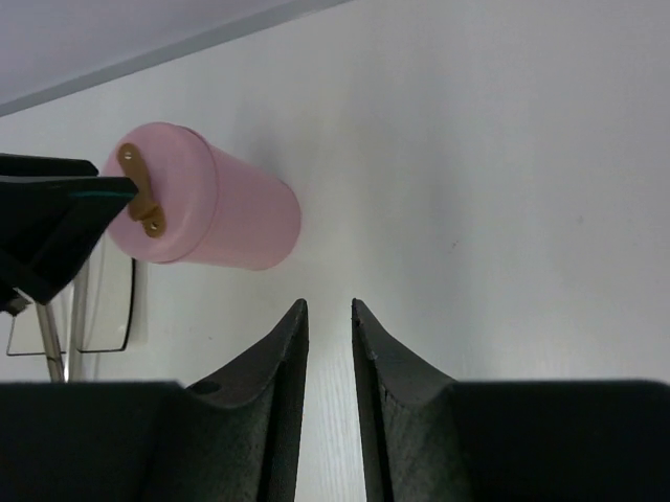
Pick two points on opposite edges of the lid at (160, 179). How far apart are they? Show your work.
Physical span ≈ 10.5 cm
Endpoints: (155, 122), (168, 262)
Apparent span = √((168 − 155)² + (262 − 122)²) = 141 px
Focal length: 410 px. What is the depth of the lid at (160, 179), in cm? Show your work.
Depth = focal length × physical span ÷ apparent span = 410 × 10.5 ÷ 141 = 30.5 cm
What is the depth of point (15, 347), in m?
0.567
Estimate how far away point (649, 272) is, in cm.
32.3
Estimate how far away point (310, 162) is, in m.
0.439
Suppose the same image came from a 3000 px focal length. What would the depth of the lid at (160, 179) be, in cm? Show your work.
Depth = focal length × physical span ÷ apparent span = 3000 × 10.5 ÷ 141 = 223.4 cm
